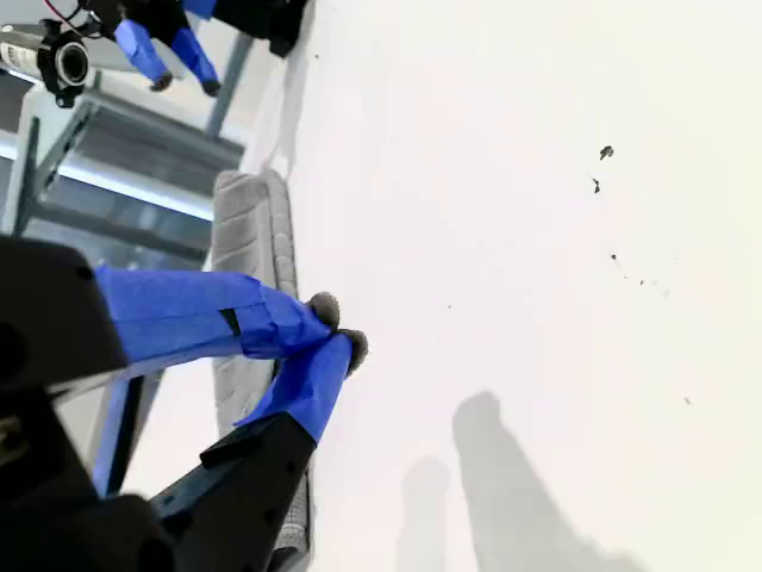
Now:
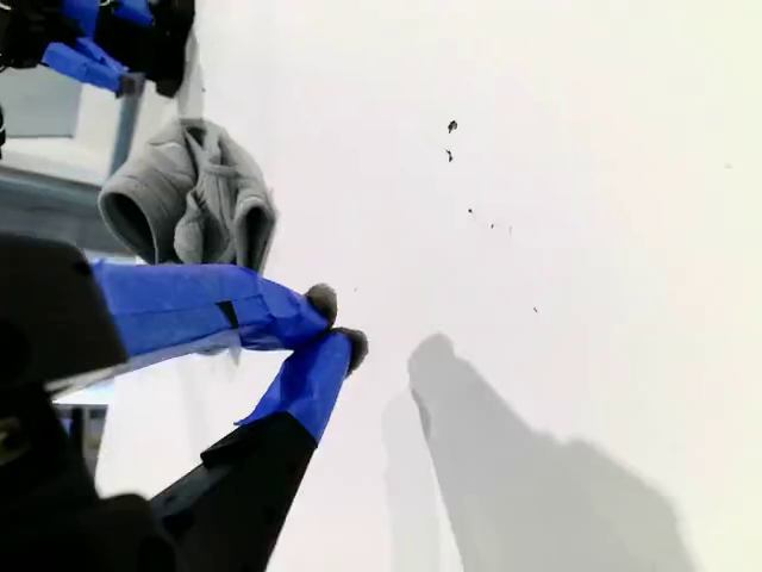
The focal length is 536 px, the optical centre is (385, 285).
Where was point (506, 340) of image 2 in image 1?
[635, 418]
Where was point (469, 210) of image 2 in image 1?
[612, 255]
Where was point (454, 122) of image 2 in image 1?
[609, 147]
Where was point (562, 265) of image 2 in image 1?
[730, 352]
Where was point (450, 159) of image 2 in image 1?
[596, 190]
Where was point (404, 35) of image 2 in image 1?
[560, 36]
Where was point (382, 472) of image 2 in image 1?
[451, 512]
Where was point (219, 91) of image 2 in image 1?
[334, 59]
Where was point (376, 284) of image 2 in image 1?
[478, 306]
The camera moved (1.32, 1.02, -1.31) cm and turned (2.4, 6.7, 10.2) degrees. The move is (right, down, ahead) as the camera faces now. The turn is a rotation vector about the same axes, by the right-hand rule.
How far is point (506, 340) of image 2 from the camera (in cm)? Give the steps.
Match in image 1: (635, 418)
Lens distortion: small
With the camera's turn undone = (635, 418) rotated by (-2.4, -6.7, -10.2) degrees = (585, 396)
Parallax in x = 585 − 506 = 79 px
Pixels from centre = 585 − 385 = 200 px
Depth = (focal length × move right − pixels from centre × move ahead) ÷ parallax = (536 × 1.32 − 200 × (-1.31)) ÷ 79 = (707.52 − (-262)) ÷ 79 = 969.52 ÷ 79 = 12.3 cm
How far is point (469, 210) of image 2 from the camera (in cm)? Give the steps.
Match in image 1: (612, 255)
Lens distortion: small
With the camera's turn undone = (612, 255) rotated by (-2.4, -6.7, -10.2) degrees = (535, 246)
Parallax in x = 535 − 469 = 66 px
Pixels from centre = 535 − 385 = 150 px
Depth = (focal length × move right − pixels from centre × move ahead) ÷ parallax = (536 × 1.32 − 150 × (-1.31)) ÷ 66 = (707.52 − (-196.5)) ÷ 66 = 904.02 ÷ 66 = 13.7 cm
